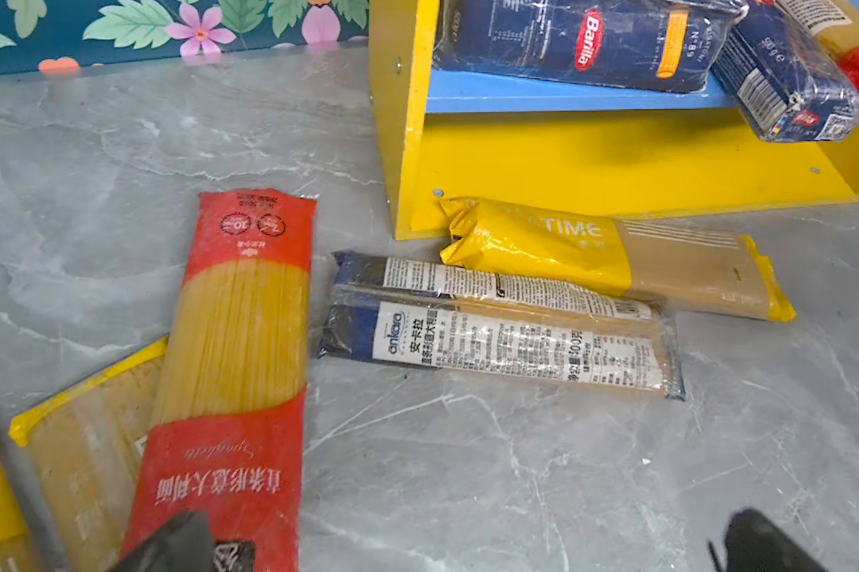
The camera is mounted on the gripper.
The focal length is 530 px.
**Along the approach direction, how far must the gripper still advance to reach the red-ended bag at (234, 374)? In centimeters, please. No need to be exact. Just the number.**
19

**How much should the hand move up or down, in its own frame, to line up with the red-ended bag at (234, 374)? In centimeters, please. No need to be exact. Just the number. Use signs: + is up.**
-12

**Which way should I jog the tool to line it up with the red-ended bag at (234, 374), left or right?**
left

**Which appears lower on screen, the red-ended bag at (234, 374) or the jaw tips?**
the jaw tips

